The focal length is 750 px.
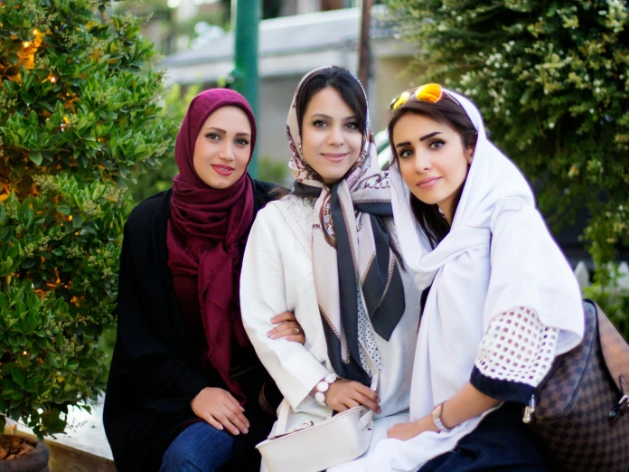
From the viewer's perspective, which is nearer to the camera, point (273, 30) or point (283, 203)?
point (283, 203)

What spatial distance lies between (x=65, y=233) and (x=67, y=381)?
2.01ft

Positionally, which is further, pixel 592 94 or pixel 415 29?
pixel 415 29

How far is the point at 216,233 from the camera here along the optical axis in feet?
10.2

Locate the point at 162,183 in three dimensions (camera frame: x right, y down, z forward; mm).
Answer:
(-1353, -470, 6673)

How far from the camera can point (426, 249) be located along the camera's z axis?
260cm

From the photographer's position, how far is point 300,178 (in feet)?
9.54

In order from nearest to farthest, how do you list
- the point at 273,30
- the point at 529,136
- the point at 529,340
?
1. the point at 529,340
2. the point at 529,136
3. the point at 273,30

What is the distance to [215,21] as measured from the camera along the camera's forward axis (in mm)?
30338

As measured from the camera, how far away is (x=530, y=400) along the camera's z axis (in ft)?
6.95

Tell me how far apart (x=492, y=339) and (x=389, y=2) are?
10.5ft

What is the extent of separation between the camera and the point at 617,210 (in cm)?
425

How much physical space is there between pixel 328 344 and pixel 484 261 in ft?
2.18

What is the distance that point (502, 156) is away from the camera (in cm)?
241

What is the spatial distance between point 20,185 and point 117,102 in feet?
1.80

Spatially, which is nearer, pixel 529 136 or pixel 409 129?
pixel 409 129

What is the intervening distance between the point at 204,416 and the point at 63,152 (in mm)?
1240

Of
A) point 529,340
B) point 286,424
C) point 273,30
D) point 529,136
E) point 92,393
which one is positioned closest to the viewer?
point 529,340

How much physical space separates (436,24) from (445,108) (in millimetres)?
2197

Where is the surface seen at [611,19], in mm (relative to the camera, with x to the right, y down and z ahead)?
(1457, -1063, 3718)

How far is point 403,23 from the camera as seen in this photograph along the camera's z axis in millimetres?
4743

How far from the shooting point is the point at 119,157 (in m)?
3.20

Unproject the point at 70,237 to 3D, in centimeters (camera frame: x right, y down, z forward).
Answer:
(-99, 1, 303)
